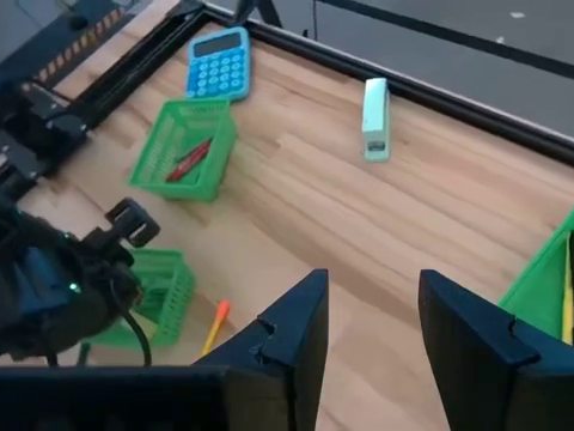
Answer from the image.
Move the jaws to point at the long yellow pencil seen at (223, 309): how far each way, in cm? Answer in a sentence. To point right at the long yellow pencil seen at (223, 309), I need to shift 15.2 cm to the left and 21.1 cm down.
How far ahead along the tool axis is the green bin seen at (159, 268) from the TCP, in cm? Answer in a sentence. The gripper's remaining advance to be level with the green bin seen at (159, 268) is 33.7 cm.
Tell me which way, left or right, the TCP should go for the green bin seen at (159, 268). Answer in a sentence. Relative to the gripper, the green bin seen at (159, 268) is on the left.
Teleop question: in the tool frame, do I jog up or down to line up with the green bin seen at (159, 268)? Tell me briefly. You'd move down.
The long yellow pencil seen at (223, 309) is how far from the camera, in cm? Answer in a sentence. The distance from the camera to the long yellow pencil seen at (223, 309) comes out to 46.7 cm.
